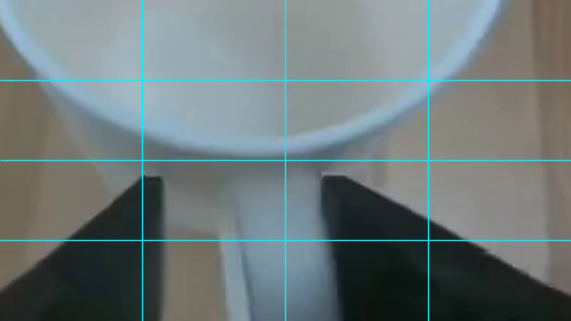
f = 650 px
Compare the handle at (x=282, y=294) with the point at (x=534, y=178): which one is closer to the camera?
the handle at (x=282, y=294)

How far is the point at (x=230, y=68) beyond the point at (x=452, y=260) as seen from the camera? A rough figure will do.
8 centimetres

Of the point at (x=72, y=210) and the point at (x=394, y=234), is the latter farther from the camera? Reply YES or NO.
NO

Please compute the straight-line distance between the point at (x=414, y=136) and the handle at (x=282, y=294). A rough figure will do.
9 centimetres

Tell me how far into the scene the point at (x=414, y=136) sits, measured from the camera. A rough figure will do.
18 centimetres

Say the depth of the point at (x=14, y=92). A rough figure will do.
17 centimetres

